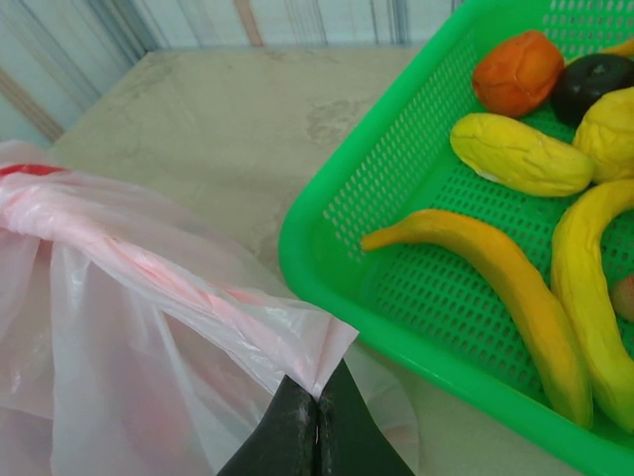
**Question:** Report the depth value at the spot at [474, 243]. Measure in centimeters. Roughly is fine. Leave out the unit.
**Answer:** 29

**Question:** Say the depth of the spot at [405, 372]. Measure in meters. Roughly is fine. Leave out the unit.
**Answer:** 0.28

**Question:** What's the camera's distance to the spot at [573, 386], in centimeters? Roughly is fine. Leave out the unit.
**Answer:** 21

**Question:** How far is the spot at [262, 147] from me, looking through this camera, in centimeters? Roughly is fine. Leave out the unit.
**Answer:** 49

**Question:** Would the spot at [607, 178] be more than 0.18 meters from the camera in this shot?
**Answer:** Yes

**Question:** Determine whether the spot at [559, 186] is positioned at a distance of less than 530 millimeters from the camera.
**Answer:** Yes

